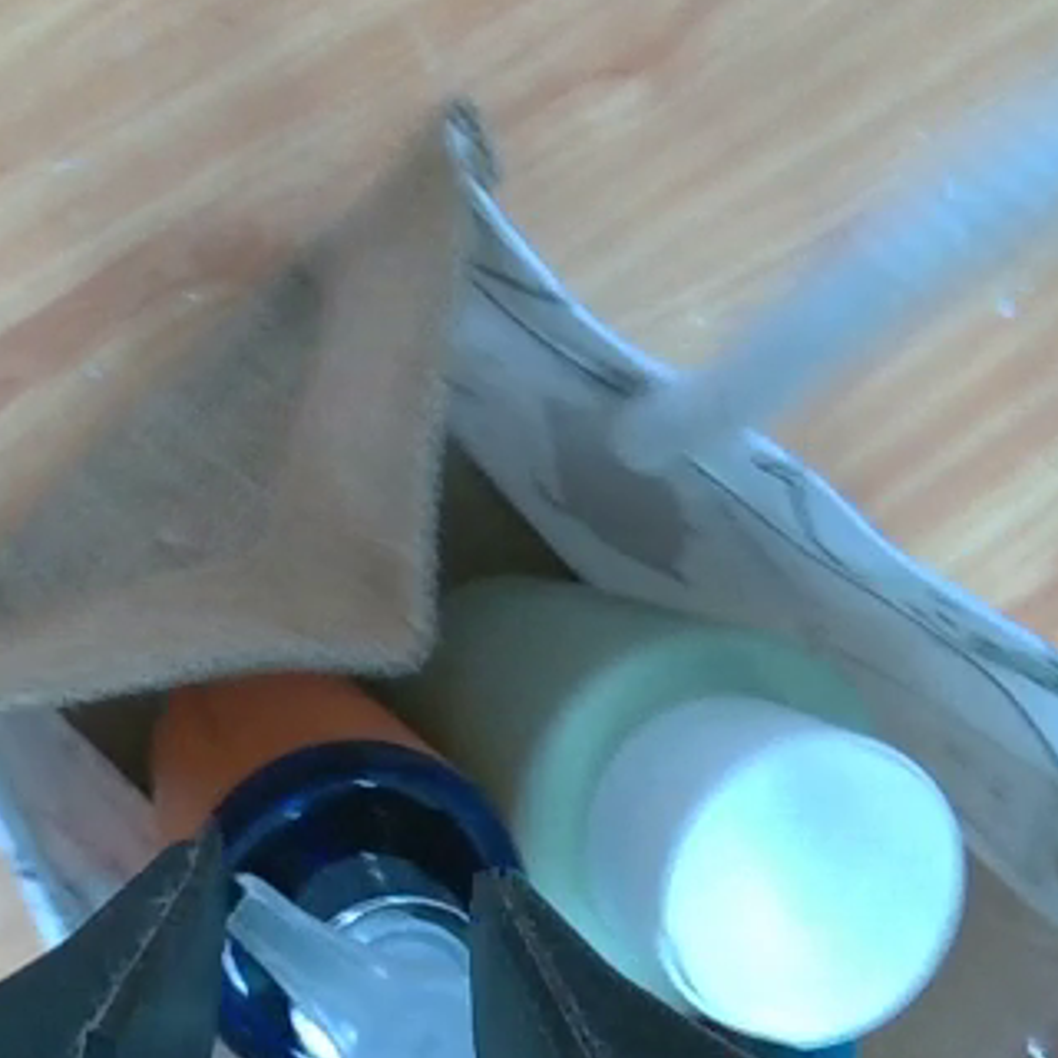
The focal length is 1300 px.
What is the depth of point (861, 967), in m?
0.188
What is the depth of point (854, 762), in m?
0.182
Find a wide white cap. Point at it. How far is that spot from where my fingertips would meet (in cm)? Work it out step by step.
Where the fingertips would meet: pixel (341, 886), depth: about 14.9 cm
Wide white cap: pixel (778, 861), depth: about 18.3 cm
Forward = object depth - fingertip depth = 18.3 - 14.9 = 3.4 cm
Right of the fingertips: about 6.2 cm
Down from the fingertips: about 0.1 cm
Total distance = sqrt(forward^2 + right^2 + down^2) = sqrt(3.4^2 + 6.2^2 + 0.1^2) = 7.1 cm
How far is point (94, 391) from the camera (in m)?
0.303
